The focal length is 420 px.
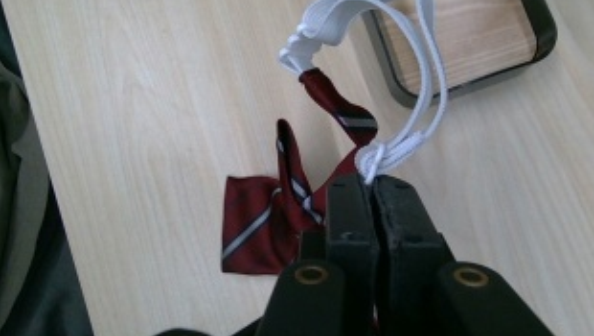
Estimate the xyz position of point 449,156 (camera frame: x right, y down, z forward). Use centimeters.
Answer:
(9.8, -0.7, 26.0)

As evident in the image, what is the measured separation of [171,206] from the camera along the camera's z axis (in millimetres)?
274

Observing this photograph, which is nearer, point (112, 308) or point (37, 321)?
point (112, 308)

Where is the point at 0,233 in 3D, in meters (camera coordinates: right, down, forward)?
(-0.237, 0.053, 0.349)

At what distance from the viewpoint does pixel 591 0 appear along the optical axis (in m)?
0.260

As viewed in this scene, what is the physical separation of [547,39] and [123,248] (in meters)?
0.293

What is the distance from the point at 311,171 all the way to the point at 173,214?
93mm

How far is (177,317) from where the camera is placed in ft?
0.875

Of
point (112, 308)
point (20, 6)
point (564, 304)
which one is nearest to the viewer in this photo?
point (564, 304)

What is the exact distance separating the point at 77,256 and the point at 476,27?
292mm

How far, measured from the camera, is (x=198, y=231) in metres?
0.271

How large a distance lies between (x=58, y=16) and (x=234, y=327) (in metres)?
0.239

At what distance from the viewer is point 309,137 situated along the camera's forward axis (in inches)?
10.59

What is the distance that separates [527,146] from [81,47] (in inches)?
11.88

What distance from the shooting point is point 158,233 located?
0.896ft

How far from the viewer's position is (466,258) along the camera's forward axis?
9.98 inches

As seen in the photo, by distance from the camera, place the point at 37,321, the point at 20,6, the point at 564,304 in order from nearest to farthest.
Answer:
the point at 564,304
the point at 20,6
the point at 37,321

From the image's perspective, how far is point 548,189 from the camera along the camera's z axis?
0.829ft

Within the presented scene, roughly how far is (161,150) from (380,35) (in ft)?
0.511

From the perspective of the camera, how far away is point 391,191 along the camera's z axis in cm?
9.9

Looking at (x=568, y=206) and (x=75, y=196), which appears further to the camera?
(x=75, y=196)

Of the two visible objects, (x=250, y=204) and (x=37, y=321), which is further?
(x=37, y=321)

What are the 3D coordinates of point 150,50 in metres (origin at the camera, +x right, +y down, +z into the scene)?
(-0.097, -0.078, 0.286)
